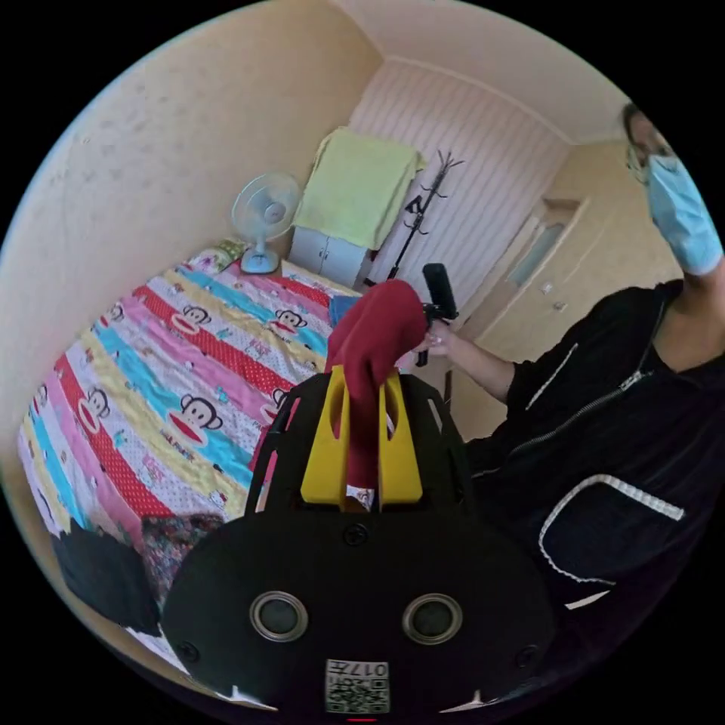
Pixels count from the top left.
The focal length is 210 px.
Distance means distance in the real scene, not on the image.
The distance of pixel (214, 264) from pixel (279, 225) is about forty-six centimetres.
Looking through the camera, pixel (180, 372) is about sixty-five centimetres away.
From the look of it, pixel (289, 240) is one hundred ninety-five centimetres from the camera.
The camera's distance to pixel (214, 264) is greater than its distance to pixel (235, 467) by forty-five centimetres.
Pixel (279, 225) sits one hundred five centimetres from the camera.
